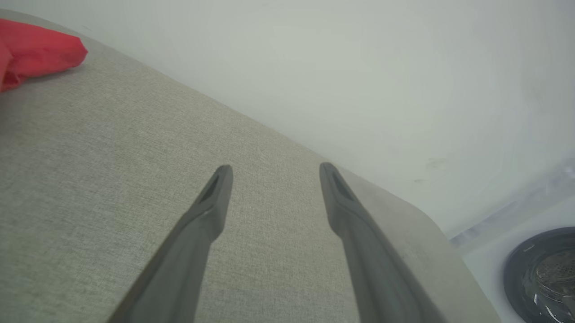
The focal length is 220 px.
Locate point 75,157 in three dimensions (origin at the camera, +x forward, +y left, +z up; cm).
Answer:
(19.0, 18.9, -0.2)

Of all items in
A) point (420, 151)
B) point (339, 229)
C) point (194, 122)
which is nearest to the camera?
point (339, 229)

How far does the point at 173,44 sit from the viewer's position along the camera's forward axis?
1.726 feet

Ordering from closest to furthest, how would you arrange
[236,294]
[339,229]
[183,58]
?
[339,229], [236,294], [183,58]

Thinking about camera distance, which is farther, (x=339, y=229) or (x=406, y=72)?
(x=406, y=72)

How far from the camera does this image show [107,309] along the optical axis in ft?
0.448

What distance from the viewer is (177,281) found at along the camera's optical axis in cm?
5.9

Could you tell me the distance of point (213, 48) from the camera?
0.536 meters

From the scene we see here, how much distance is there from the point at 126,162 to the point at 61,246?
9.0 centimetres

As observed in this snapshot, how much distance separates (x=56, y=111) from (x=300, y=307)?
1.021 ft

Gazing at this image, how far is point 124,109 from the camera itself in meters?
0.265

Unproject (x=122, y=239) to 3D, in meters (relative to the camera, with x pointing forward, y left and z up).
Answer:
(0.167, 0.127, -0.066)

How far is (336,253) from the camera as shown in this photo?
285mm

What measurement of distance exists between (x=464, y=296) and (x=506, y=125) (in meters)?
0.633

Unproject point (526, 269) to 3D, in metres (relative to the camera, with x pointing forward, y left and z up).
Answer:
(0.817, -0.971, -0.464)

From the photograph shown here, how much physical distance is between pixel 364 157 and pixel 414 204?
37.0cm

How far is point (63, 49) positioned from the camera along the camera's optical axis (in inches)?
9.31

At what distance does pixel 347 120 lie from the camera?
670mm

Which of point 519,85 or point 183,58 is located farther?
point 519,85

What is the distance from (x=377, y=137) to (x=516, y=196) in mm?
795

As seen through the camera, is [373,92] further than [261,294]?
Yes

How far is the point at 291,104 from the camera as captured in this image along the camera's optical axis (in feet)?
2.070

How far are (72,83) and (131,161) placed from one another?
138 millimetres
